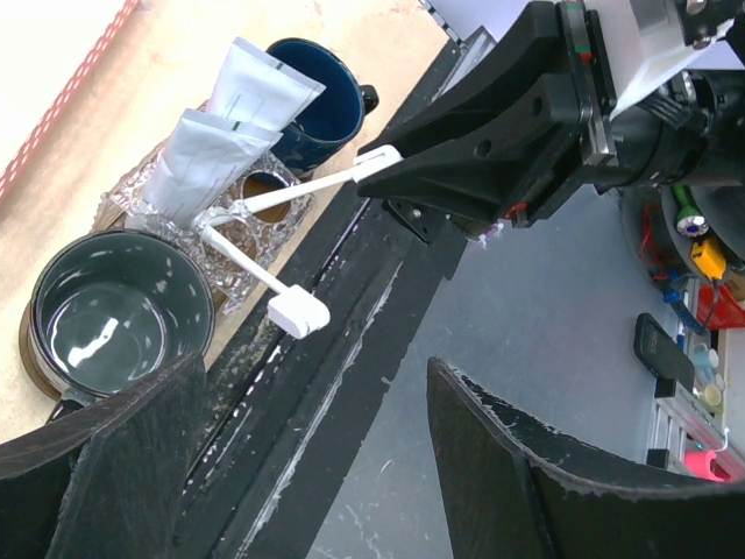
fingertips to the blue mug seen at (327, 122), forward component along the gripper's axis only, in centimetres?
30.3 cm
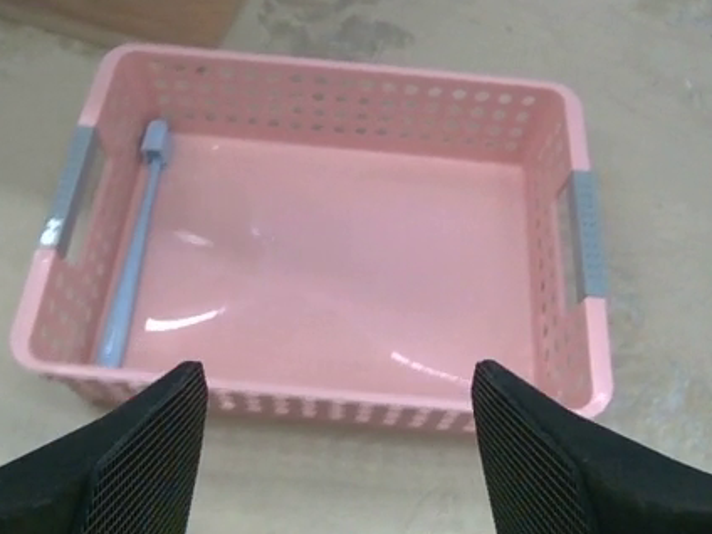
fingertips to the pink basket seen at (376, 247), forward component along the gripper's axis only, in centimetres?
24.7 cm
